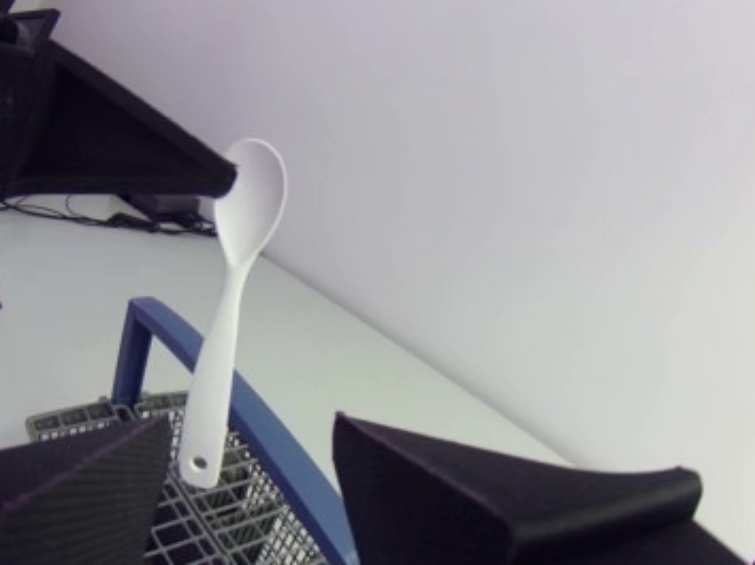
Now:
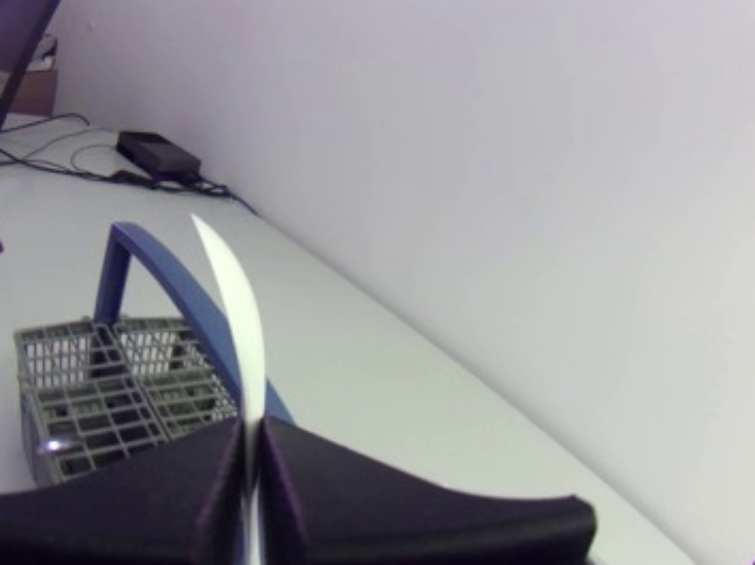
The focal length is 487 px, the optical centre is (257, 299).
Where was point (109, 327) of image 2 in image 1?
[130, 407]
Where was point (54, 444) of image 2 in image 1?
hidden
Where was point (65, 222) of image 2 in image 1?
[64, 274]
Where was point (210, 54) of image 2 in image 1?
[202, 87]
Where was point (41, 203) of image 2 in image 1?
[37, 252]
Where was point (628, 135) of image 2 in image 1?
[642, 156]
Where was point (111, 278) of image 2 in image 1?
[131, 357]
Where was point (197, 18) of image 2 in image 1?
[187, 50]
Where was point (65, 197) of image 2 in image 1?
[61, 244]
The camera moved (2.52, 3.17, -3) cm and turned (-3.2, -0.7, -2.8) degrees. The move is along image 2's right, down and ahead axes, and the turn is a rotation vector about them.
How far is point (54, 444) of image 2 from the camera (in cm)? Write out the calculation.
Same point in image 1: hidden, so can't triangulate
Depth ≈ 24.6 cm
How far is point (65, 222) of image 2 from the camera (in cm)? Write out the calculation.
Same point in image 1: (64, 274)
Lens distortion: too large to triangulate
Depth ≈ 76.0 cm
